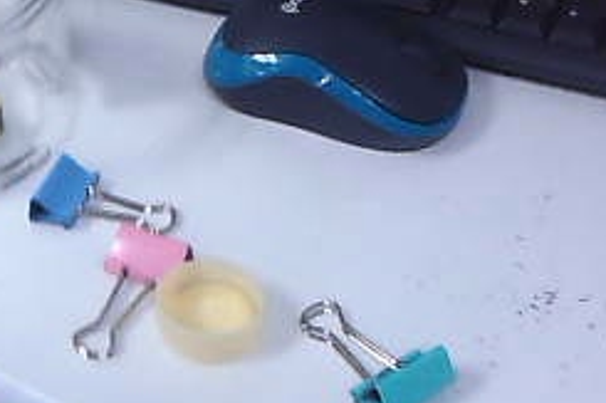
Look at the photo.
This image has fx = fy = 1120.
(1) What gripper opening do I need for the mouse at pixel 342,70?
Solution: 4.9 centimetres
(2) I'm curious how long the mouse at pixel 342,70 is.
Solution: 9.3 centimetres
